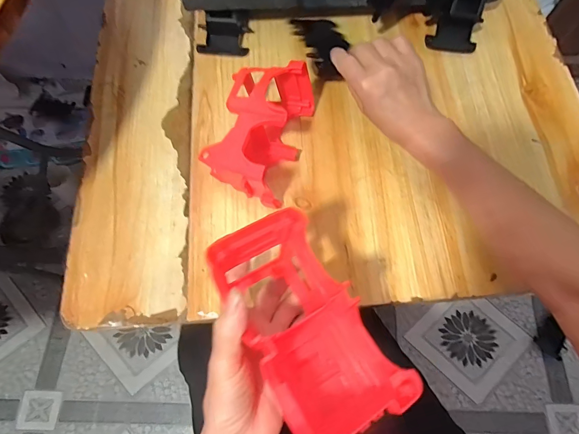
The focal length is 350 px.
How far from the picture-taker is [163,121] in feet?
1.489

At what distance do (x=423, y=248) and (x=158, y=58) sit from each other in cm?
43.4

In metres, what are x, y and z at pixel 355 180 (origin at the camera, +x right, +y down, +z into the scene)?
(0.079, -0.044, 0.427)

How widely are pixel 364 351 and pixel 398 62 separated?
0.925ft

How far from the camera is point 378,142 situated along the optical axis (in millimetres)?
447

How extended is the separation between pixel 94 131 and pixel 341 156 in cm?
31.6

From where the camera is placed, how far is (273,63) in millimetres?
484

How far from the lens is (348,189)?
42.2 cm

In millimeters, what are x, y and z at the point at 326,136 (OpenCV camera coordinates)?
(47, -103, 449)

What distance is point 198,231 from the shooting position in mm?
404

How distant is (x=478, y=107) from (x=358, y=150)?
0.177 m

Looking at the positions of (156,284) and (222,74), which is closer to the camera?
(156,284)

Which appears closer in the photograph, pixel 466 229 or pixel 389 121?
pixel 389 121

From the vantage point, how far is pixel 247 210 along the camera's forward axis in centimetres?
41.4

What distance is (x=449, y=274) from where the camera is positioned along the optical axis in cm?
38.8

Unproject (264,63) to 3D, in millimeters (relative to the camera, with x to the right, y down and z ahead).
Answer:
(-35, -213, 486)

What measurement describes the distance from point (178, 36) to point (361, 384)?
0.502m

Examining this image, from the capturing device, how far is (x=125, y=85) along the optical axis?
47.7 cm

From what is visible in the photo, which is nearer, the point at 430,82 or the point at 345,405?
the point at 345,405

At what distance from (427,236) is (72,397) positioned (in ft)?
2.876

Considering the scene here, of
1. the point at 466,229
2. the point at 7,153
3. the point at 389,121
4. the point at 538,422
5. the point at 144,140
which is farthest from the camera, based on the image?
the point at 7,153

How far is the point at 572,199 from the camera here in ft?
1.386

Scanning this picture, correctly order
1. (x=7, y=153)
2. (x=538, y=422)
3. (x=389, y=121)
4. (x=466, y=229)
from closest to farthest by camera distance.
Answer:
(x=389, y=121) → (x=466, y=229) → (x=538, y=422) → (x=7, y=153)
